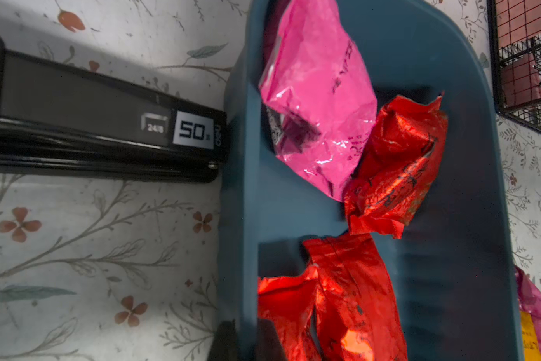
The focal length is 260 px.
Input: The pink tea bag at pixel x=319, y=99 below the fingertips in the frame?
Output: no
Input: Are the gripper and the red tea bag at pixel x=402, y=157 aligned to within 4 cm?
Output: no
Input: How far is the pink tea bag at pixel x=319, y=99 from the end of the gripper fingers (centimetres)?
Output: 8.9 cm
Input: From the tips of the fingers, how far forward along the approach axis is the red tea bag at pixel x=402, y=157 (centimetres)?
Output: 8.9 cm
